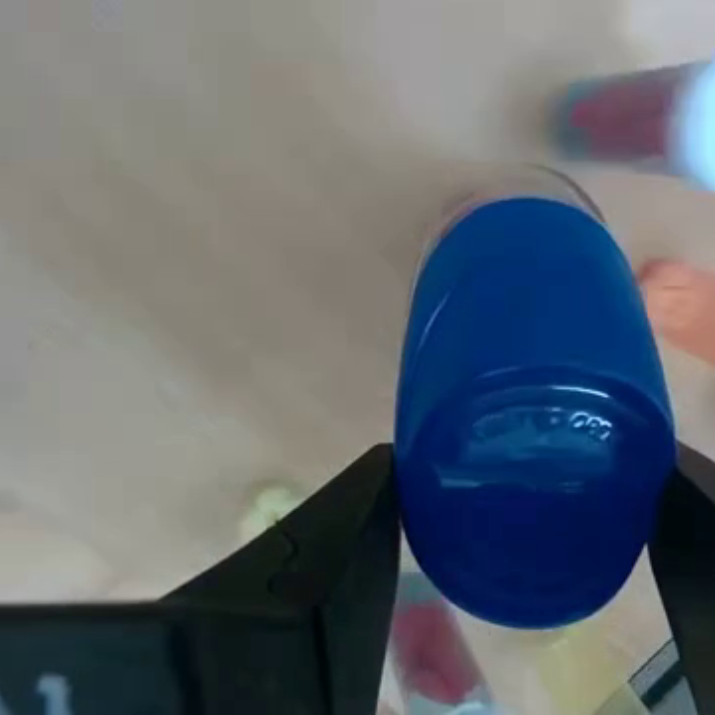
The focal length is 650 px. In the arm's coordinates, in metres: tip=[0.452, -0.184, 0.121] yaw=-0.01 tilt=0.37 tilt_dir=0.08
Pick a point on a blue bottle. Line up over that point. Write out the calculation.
Blue bottle: at (535, 433)
Going straight down, the gripper lands at: (516, 468)
Offset right in the image ≈ -0.007 m (measured parallel to the ground, though from here the point appears right of the landing spot)
Offset up in the image ≈ 0.016 m
Image right, in the arm's axes = (cos(yaw), sin(yaw)) = (cos(-0.01), sin(-0.01)) = (1.000, -0.010)
Image up, in the arm's axes = (-sin(yaw), cos(yaw)) = (0.010, 1.000)
Move = offset right × image right + offset up × image up = -0.007 × (1.000, -0.010) + 0.016 × (0.010, 1.000) = (-0.007, 0.016) m
New position = tip + move = (0.452, -0.184) + (-0.007, 0.016) = (0.445, -0.168) m
Distance to move = √((-0.007)² + 0.016²) = 0.017 m
Lined up before moving (within 0.02 m)? 0.017 < 0.02, so yes
